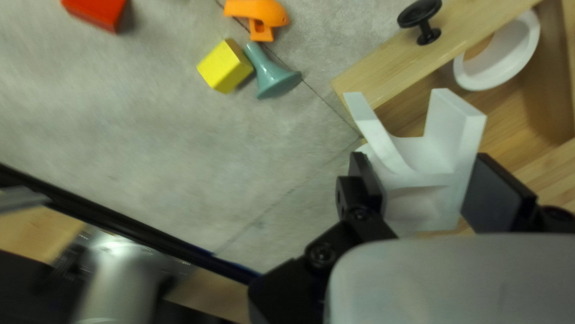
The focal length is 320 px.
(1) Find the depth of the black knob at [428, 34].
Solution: 23.3 cm.
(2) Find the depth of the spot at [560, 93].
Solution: 25.8 cm.
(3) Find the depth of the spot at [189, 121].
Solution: 37.8 cm.
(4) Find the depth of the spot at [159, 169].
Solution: 41.2 cm.
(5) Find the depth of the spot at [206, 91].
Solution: 35.8 cm.
